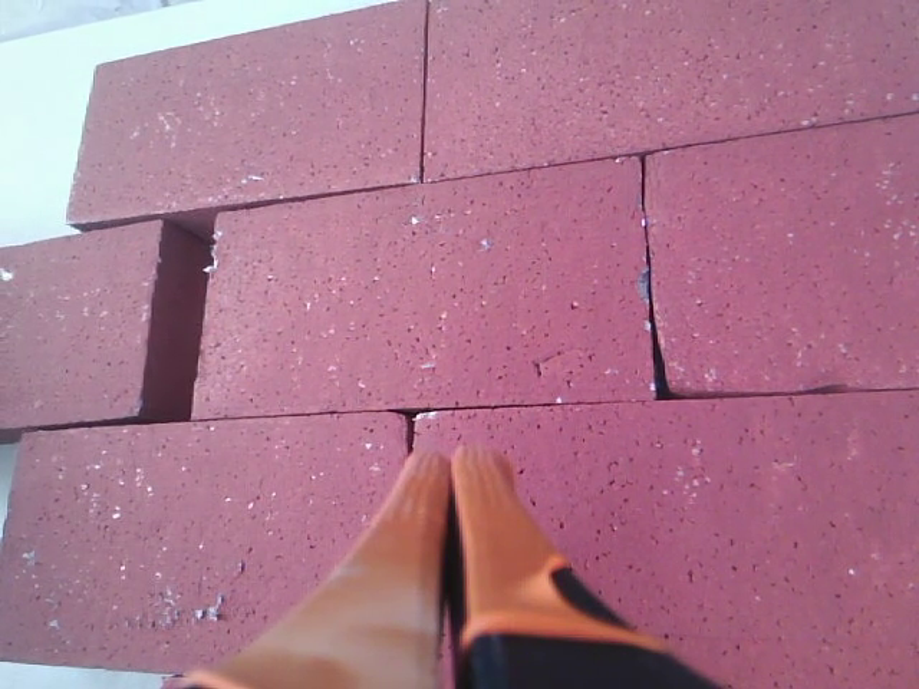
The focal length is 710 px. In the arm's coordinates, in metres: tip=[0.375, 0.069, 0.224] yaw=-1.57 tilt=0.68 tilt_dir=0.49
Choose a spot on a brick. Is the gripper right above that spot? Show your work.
Brick: at (786, 236)
Spot straight below the gripper: (611, 493)
Error right in the picture ≈ 0.076 m
Error up in the picture ≈ 0.110 m
Picture right, in the arm's axes = (cos(yaw), sin(yaw)) = (cos(-1.57), sin(-1.57)) = (0.001, -1.000)
Picture up, in the arm's axes = (-sin(yaw), cos(yaw)) = (1.000, 0.001)
Move = error right · picture right + error up · picture up = 0.076 · (0.001, -1.000) + 0.110 · (1.000, 0.001) = (0.110, -0.076) m
Goal = tip + move = (0.375, 0.069) + (0.110, -0.076) = (0.485, -0.007) m
Length of the move = √(0.110² + (-0.076)²) = 0.134 m
Lined up (within 0.02 m)? 0.134 ≥ 0.02, so no
